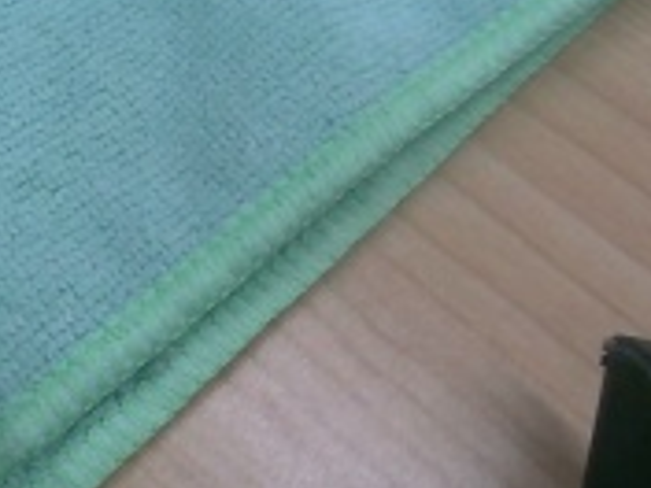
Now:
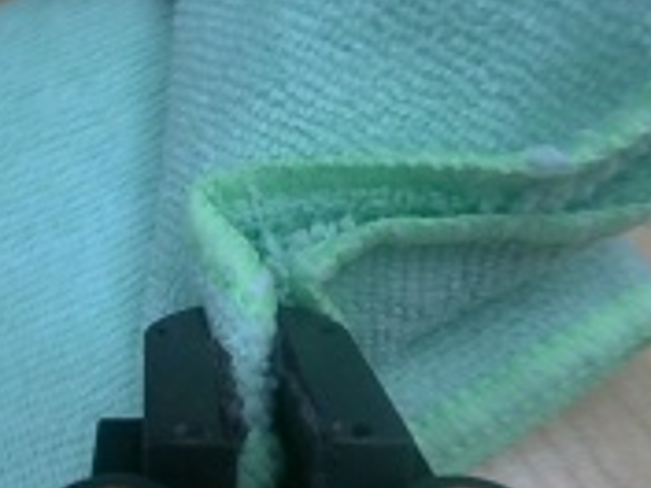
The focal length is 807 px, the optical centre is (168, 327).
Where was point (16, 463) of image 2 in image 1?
out of view
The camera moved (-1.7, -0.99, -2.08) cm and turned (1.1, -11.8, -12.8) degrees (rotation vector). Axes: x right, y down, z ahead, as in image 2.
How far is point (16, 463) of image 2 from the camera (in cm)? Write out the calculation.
Same point in image 1: out of view, so can't triangulate
Estimated depth ≈ 9.8 cm
